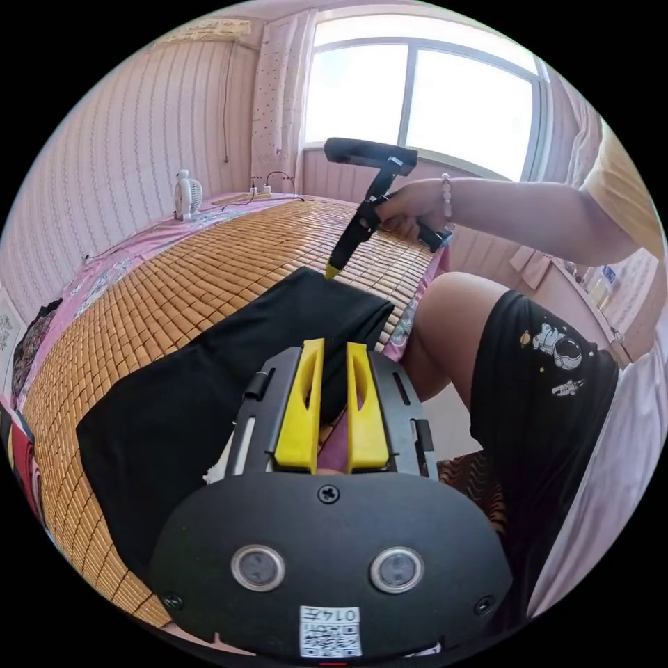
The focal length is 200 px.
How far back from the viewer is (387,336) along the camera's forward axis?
35.4 centimetres

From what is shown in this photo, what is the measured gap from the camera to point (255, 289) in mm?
418

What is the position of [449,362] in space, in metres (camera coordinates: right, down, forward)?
(0.212, 0.041, 0.326)

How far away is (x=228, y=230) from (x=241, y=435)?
94.4cm

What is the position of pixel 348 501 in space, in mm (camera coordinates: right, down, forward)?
(4, 45, 44)

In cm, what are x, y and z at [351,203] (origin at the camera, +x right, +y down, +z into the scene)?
(10.8, -90.5, 110.8)

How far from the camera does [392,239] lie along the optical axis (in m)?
0.678

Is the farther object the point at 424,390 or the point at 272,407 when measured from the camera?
the point at 424,390

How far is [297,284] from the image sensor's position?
419 mm

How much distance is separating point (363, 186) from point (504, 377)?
1.983 metres

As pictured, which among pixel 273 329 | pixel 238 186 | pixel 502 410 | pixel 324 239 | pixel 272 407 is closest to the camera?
pixel 272 407

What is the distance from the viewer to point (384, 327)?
14.42 inches

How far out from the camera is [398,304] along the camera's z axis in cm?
41.6

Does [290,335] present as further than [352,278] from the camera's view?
No

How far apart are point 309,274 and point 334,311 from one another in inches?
5.61

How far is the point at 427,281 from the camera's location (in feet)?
1.806

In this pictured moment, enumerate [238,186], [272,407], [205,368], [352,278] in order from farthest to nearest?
[238,186] → [352,278] → [205,368] → [272,407]

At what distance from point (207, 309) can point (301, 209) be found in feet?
2.920

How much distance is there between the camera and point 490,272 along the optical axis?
1360mm

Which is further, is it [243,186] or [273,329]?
[243,186]

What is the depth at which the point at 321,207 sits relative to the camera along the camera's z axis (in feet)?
3.301

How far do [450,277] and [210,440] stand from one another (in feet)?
1.644

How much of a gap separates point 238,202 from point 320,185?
37.54 inches
